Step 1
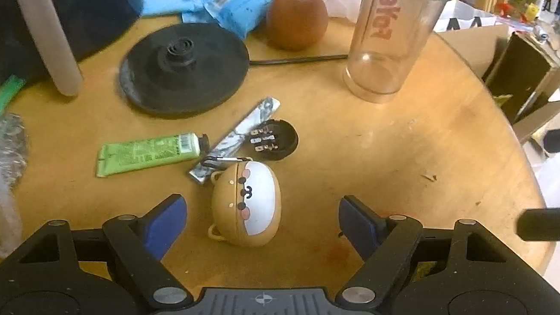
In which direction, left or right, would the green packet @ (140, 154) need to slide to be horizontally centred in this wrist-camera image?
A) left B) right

B

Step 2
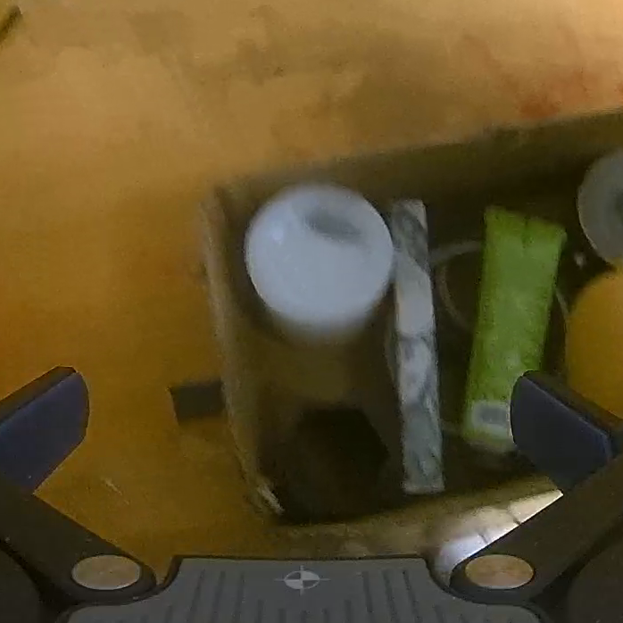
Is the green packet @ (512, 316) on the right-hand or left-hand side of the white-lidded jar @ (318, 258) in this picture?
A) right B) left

A

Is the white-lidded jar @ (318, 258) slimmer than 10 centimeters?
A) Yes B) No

A

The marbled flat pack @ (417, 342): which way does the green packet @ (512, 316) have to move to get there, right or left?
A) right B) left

B

